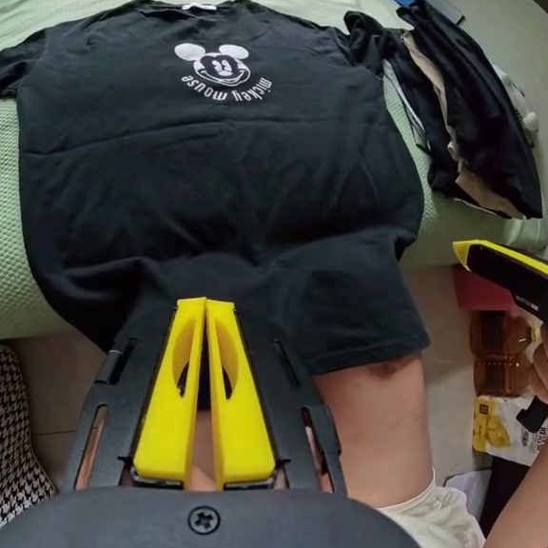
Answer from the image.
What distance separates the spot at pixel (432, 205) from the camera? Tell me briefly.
From the viewpoint of this photo, the spot at pixel (432, 205) is 441mm away.
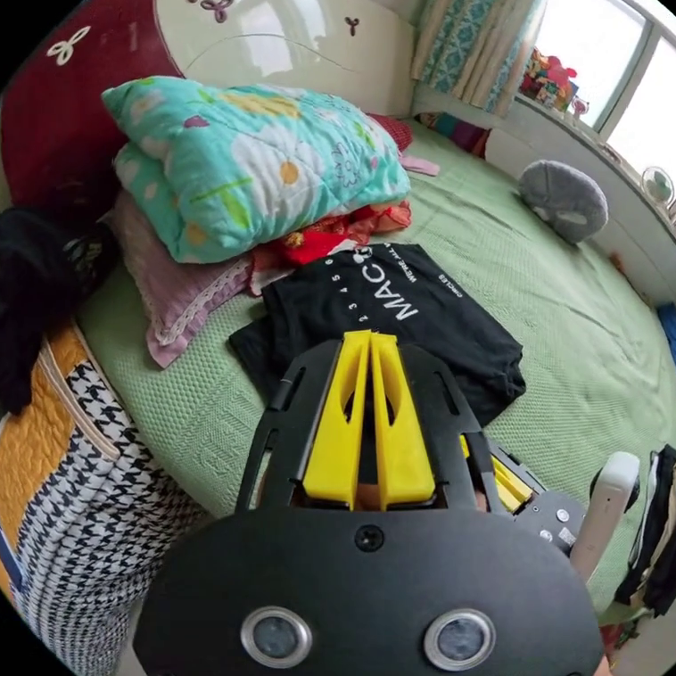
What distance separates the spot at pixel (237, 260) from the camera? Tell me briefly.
From the viewpoint of this photo, the spot at pixel (237, 260) is 353mm away.
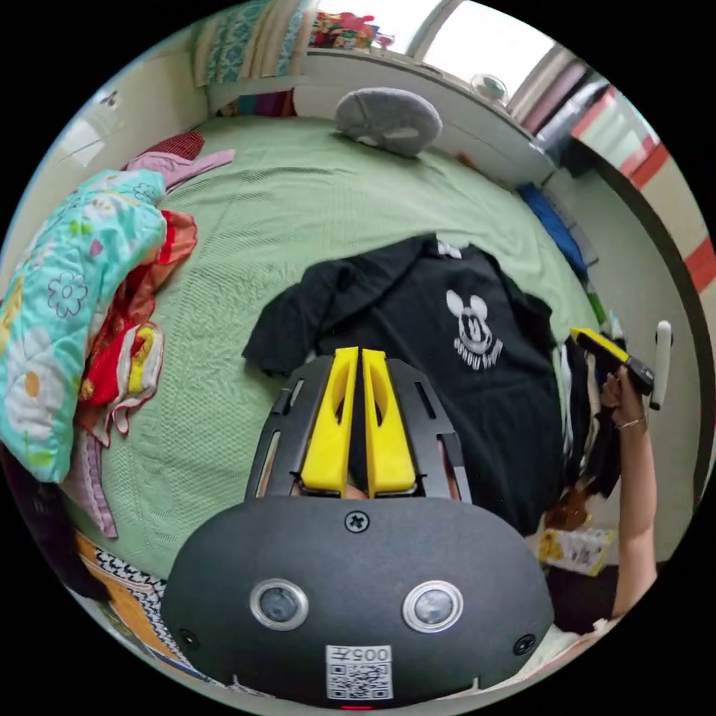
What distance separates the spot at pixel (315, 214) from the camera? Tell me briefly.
From the viewpoint of this photo, the spot at pixel (315, 214) is 386mm away.
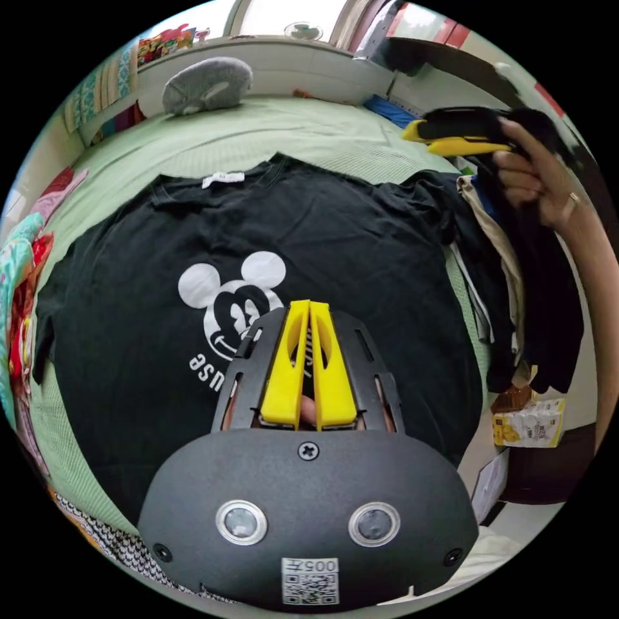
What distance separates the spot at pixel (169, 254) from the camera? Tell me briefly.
From the viewpoint of this photo, the spot at pixel (169, 254) is 173mm away.
